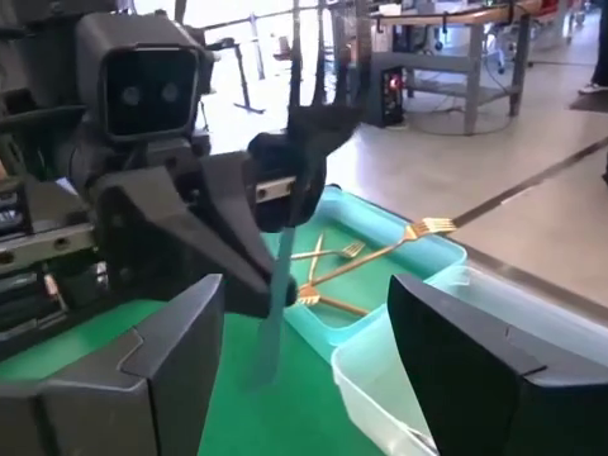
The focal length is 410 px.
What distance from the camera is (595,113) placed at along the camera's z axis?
3280 mm

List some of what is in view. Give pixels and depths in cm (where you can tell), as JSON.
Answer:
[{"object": "fork", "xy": [278, 298], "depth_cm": 13.9}, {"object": "handle", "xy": [269, 342]}]

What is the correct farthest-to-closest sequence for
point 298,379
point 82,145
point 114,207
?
point 298,379
point 82,145
point 114,207

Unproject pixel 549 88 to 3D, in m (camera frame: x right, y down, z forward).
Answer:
(2.268, -1.300, 3.943)

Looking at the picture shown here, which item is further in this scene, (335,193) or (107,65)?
(335,193)

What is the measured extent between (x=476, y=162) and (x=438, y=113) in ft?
3.635

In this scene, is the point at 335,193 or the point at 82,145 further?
the point at 335,193

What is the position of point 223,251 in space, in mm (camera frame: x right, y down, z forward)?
(-29, 8, 148)

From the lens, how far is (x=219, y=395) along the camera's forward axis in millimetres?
402

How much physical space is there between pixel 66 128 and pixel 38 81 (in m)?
0.026

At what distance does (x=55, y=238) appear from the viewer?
6.18 inches

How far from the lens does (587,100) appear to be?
11.558ft

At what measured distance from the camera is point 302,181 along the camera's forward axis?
233 millimetres

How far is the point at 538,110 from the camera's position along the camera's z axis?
348.5 cm

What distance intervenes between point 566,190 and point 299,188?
2.593 m

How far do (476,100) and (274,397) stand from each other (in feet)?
10.621

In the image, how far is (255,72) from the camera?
14.588 ft

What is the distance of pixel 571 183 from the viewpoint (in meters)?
2.442
